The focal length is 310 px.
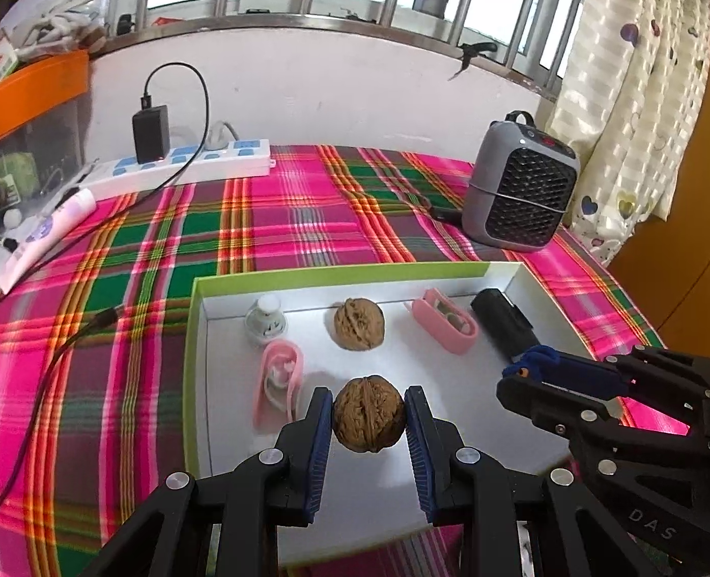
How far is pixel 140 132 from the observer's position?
26.9 cm

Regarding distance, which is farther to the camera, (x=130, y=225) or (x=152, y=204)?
(x=152, y=204)

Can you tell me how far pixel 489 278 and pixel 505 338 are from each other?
0.06 metres

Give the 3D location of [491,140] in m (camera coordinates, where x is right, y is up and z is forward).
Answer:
(0.121, 0.137, 0.243)

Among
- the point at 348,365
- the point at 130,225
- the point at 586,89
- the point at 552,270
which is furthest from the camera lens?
the point at 586,89

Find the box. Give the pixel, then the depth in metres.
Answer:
[470, 378], 0.182 metres

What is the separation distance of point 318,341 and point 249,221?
14.5 cm

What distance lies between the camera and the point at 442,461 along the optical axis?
7.2cm

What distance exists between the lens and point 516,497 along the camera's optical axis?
2.25 inches

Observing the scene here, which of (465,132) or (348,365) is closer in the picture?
(348,365)

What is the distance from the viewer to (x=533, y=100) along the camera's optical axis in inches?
20.90

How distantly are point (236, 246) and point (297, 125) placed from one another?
35.5 centimetres

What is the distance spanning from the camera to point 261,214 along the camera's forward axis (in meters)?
0.28

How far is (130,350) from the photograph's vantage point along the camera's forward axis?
15.6 centimetres

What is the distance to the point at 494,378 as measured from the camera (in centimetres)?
18.4

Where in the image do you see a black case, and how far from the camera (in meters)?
(503, 322), 0.199 meters

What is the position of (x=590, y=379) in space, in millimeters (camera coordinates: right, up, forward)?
(115, -42, 117)

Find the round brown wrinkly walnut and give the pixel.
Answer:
(369,419)

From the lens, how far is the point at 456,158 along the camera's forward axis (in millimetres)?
607

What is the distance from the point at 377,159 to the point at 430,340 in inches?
13.22

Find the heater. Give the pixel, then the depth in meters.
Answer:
(520,197), 0.259 meters
